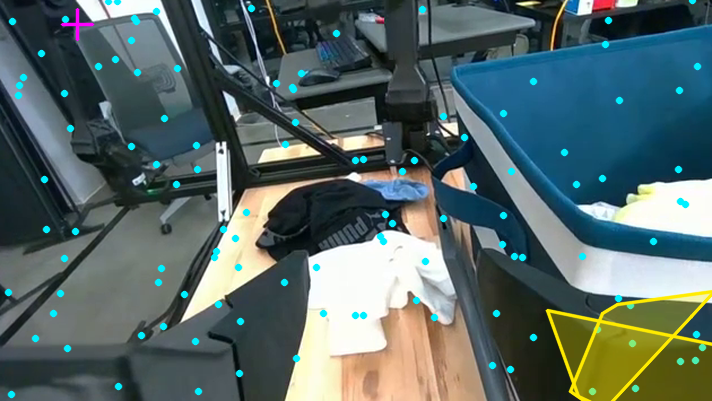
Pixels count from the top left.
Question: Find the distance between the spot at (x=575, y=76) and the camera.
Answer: 14.7 inches

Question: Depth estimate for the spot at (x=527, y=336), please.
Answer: 3.1 inches

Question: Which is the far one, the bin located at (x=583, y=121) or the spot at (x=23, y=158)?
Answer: the spot at (x=23, y=158)

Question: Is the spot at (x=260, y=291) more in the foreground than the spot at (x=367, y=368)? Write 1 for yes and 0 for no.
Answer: 1

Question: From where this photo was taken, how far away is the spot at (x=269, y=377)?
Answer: 2.8 inches

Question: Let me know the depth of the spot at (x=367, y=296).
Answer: 16.9 inches

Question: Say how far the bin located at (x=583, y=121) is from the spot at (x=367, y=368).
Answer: 13.9 inches

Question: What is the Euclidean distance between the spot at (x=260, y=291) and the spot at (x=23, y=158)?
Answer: 136.1 inches

